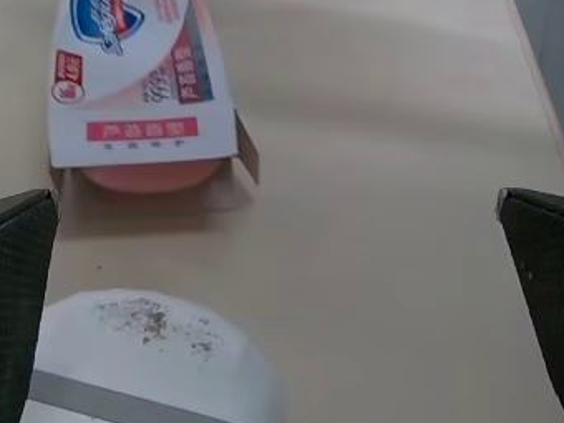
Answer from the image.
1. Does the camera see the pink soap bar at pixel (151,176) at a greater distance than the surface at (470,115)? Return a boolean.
false
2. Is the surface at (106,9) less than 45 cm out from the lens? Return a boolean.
true
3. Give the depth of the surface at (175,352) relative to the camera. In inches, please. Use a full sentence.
The surface at (175,352) is at a depth of 5.6 in.
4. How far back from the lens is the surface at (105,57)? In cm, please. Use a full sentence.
The depth of the surface at (105,57) is 21.1 cm.
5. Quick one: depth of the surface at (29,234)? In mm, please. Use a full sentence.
The range from the camera to the surface at (29,234) is 87 mm.
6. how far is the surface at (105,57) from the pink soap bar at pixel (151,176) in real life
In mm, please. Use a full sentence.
As the crow flies, the pink soap bar at pixel (151,176) to the surface at (105,57) is 45 mm.
